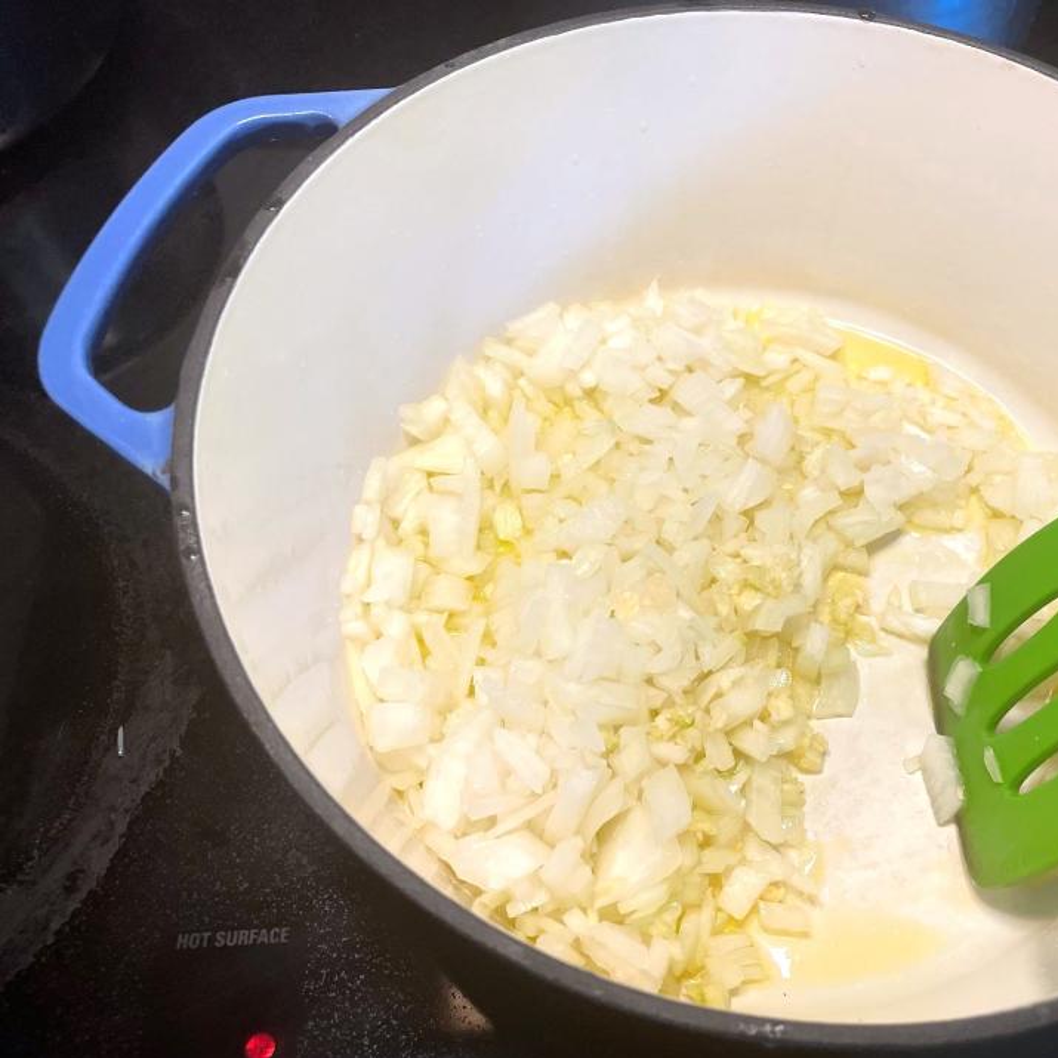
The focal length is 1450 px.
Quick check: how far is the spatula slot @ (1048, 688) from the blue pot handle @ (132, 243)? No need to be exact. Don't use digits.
twenty-four centimetres
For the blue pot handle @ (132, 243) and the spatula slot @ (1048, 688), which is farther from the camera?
the spatula slot
